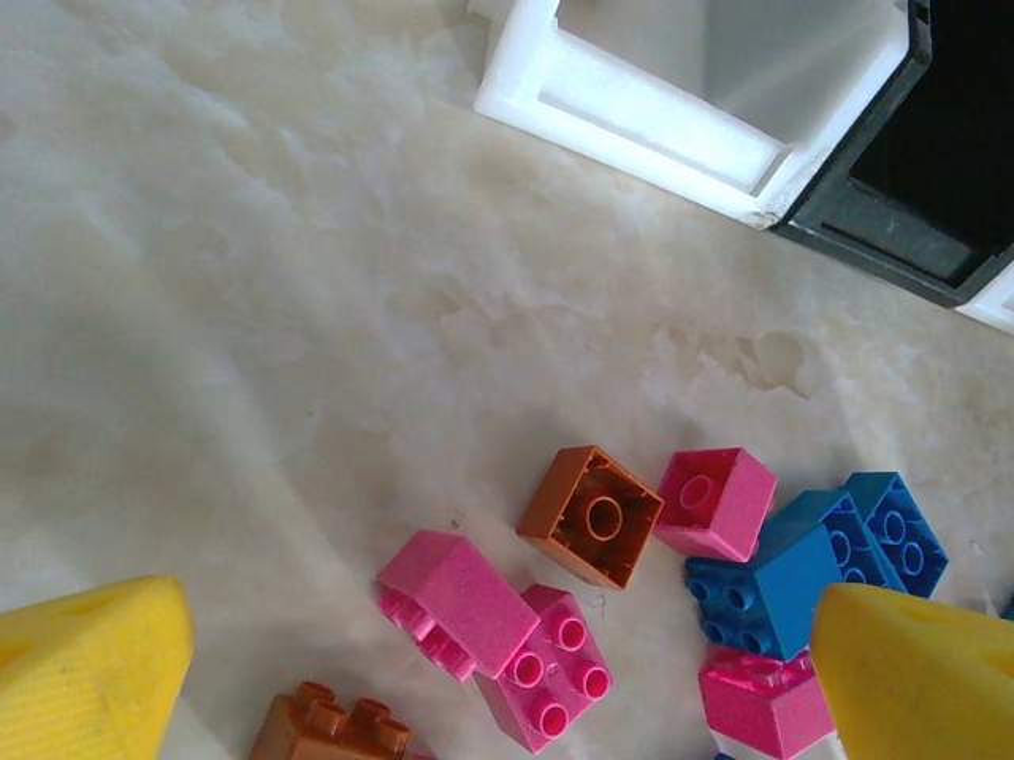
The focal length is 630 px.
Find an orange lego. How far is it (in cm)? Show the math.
Location: (590, 515)
Endpoints: (540, 486), (644, 544)
Apparent span = √((644 - 540)² + (544 - 486)²) = 119 px
Actual span ≈ 3.6 cm
Distance = focal length · actual span / apparent span = 630 · 3.6 / 119 = 19.1 cm
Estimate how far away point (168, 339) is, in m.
0.159
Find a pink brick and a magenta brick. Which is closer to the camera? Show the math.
Pink brick: pixel (446, 594), depth ≈ 15.0 cm
Magenta brick: pixel (558, 676), depth ≈ 17.4 cm
Compare the depths: 15.0 < 17.4
Closer to the camera: pink brick
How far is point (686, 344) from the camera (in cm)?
23.9
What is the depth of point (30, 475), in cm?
14.2
